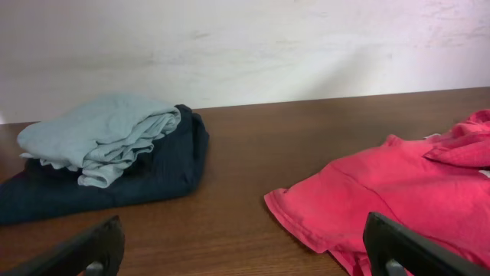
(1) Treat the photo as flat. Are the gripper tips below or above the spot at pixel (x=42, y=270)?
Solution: Above
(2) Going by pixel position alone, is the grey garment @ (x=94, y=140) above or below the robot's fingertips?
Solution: Above
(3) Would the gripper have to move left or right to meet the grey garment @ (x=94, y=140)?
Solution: Left
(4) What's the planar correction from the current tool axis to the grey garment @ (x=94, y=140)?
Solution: Left 19.6 cm / down 7.1 cm
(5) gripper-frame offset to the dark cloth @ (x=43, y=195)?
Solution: Left 25.6 cm / down 12.9 cm / forward 17.7 cm
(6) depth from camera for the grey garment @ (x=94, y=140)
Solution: 32.0 cm
